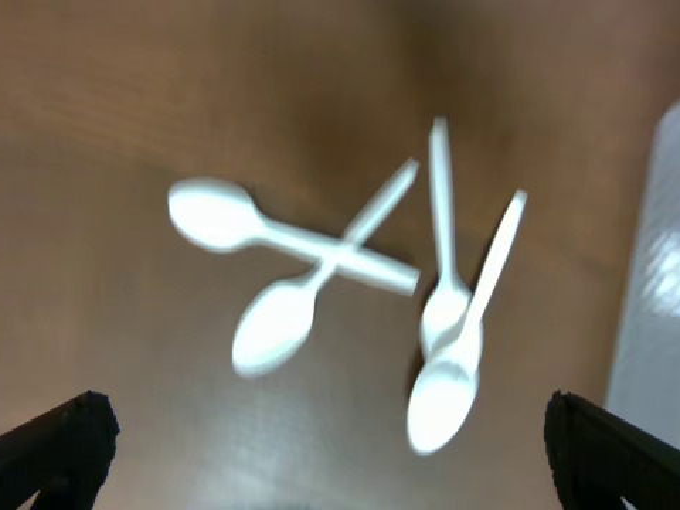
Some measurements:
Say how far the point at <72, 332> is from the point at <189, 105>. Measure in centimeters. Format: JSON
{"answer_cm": 16.8}
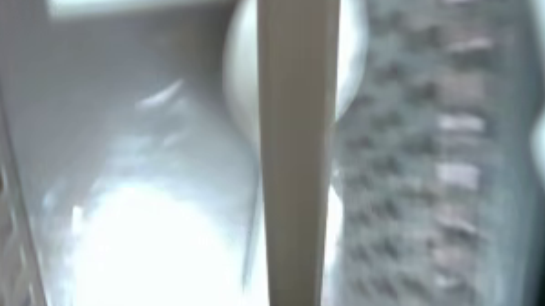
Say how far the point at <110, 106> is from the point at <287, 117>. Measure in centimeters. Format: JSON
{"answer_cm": 11.9}
